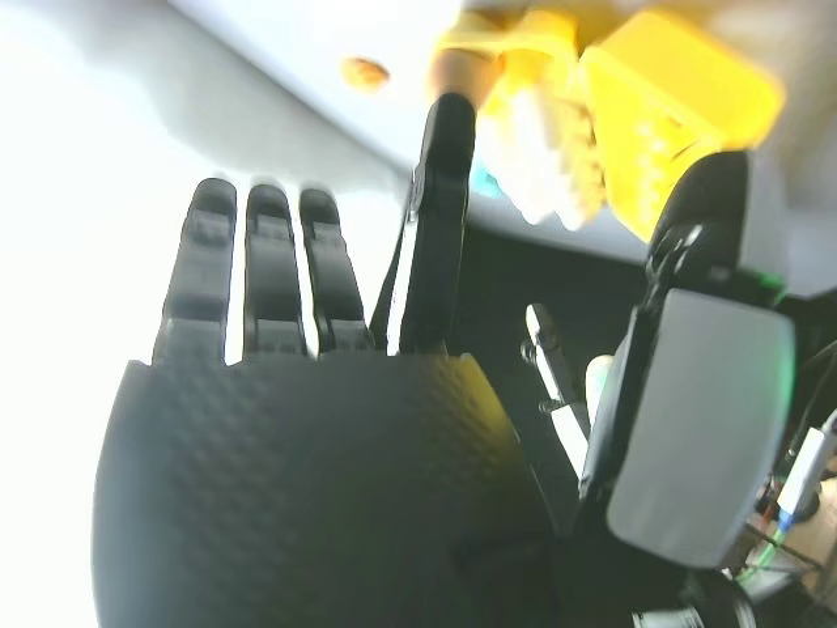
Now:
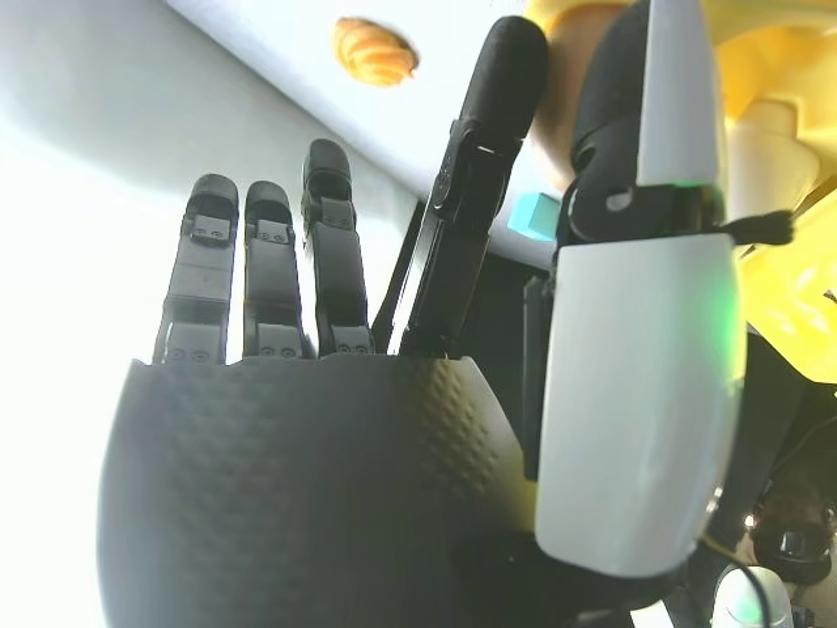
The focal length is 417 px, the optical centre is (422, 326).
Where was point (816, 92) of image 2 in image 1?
[569, 65]
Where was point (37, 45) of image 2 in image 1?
[175, 69]
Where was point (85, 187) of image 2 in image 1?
[192, 158]
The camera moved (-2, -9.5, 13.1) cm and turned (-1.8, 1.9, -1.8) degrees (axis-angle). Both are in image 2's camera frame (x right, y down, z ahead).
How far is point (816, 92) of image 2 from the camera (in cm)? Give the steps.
Match in image 1: (569, 65)
Lens distortion: too large to triangulate
Depth ~ 10.2 cm
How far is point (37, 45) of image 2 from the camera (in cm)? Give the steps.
Match in image 1: (175, 69)
Lens distortion: too large to triangulate
Depth ~ 19.9 cm
